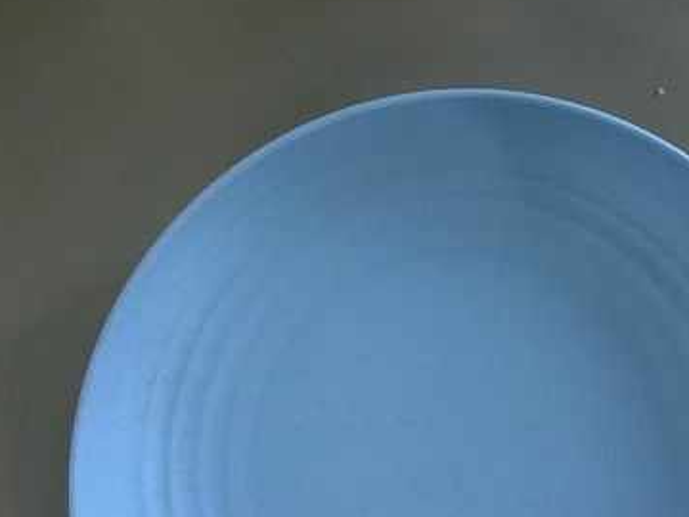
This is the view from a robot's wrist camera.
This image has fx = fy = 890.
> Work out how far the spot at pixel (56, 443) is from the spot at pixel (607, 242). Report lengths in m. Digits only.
0.182
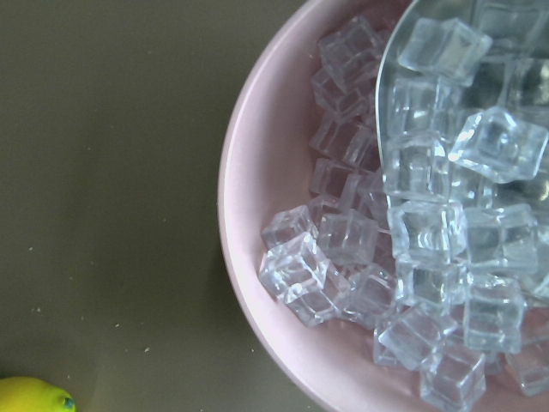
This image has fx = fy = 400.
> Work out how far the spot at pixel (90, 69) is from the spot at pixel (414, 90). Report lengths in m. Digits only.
0.199
